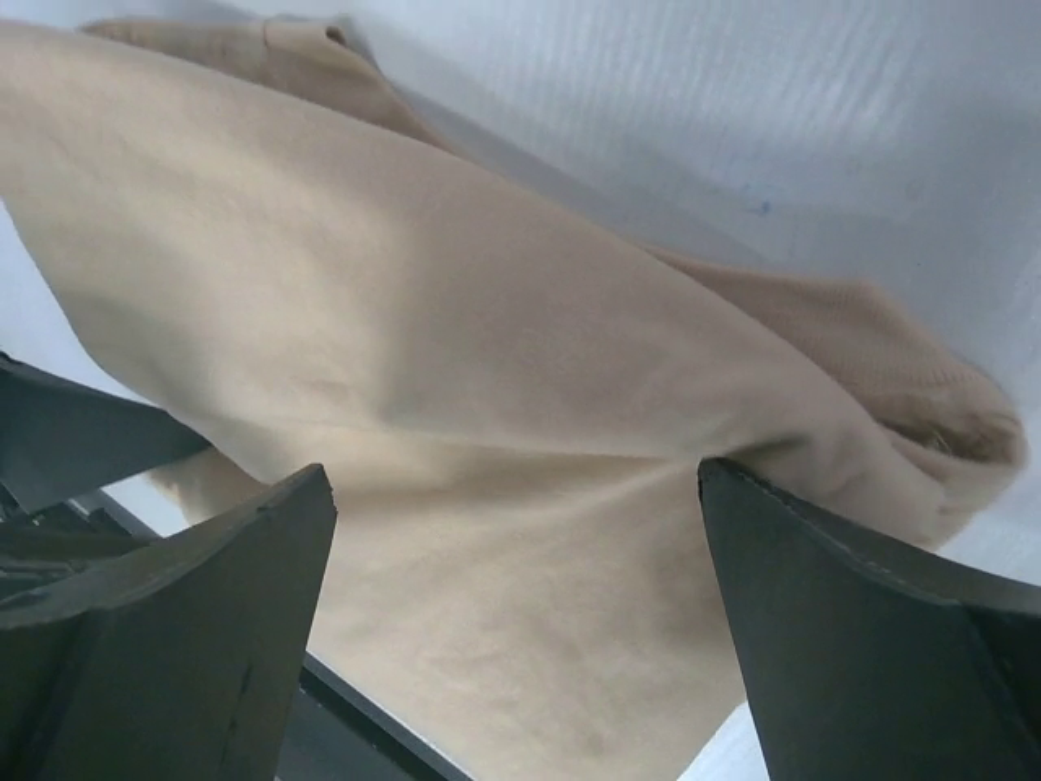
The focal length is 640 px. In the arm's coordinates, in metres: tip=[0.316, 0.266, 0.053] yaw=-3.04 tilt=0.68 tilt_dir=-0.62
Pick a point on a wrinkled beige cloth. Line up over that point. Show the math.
Wrinkled beige cloth: pixel (511, 381)
Spot straight below the gripper: (529, 462)
Offset right in the picture ≈ -0.003 m
Offset up in the picture ≈ 0.022 m
Picture right, in the arm's axes = (cos(yaw), sin(yaw)) = (cos(-3.04), sin(-3.04)) = (-0.995, -0.101)
Picture up, in the arm's axes = (-sin(yaw), cos(yaw)) = (0.101, -0.995)
Move = offset right × picture right + offset up × picture up = -0.003 × (-0.995, -0.101) + 0.022 × (0.101, -0.995) = (0.005, -0.022) m
New position = tip + move = (0.316, 0.266) + (0.005, -0.022) = (0.321, 0.244) m
Length of the move = √(0.005² + (-0.022)²) = 0.023 m
Lined up before moving (within 0.02 m)? 0.023 ≥ 0.02, so no
